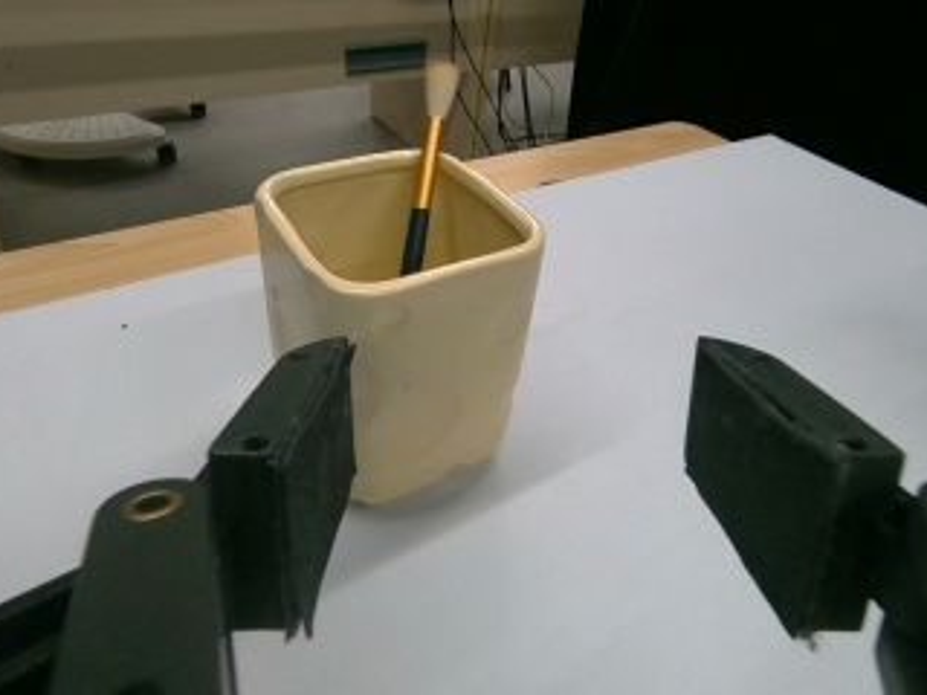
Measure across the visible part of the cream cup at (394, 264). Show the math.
Physical size ≈ 13.0 cm
Edge pixels: (339, 160), (494, 452)
Apparent size = √((494 − 339)² + (452 − 160)²) = 331 px
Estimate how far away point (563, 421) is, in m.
0.296
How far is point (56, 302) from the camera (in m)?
0.327
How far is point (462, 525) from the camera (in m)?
0.248
